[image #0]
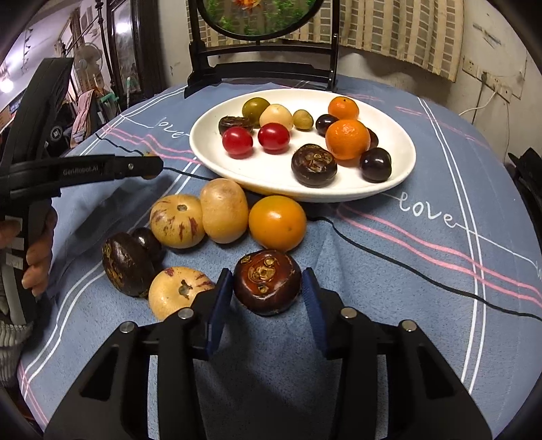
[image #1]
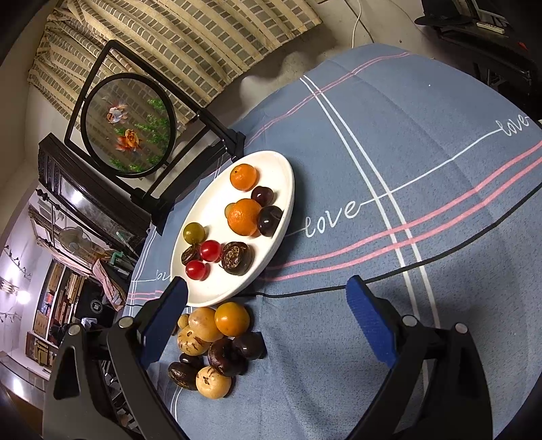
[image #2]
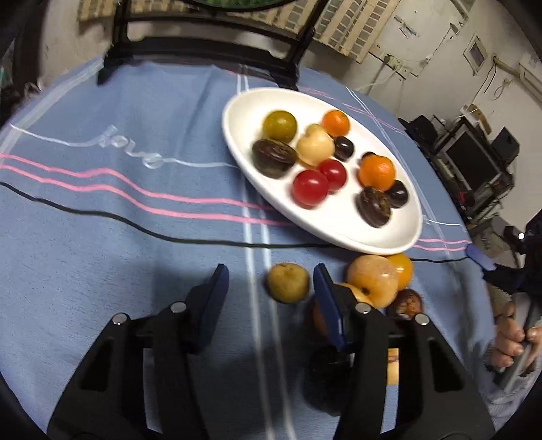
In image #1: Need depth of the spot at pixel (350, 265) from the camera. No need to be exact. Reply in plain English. Around 16 cm.
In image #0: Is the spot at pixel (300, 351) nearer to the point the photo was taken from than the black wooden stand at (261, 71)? Yes.
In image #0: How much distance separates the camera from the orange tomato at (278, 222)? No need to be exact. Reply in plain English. About 13 cm.
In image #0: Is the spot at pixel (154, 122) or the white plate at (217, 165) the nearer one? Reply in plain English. The white plate at (217, 165).
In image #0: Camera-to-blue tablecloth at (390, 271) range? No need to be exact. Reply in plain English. 13 cm, roughly.
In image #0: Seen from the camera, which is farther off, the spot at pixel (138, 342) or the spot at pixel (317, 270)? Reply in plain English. It's the spot at pixel (317, 270).
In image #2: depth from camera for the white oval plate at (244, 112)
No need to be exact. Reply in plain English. It's 21 cm away.
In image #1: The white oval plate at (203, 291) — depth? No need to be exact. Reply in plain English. Depth: 27 cm.
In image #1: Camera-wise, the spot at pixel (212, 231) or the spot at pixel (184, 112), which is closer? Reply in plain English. I'd say the spot at pixel (212, 231).
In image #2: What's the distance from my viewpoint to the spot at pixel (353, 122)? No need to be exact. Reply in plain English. Roughly 29 cm.
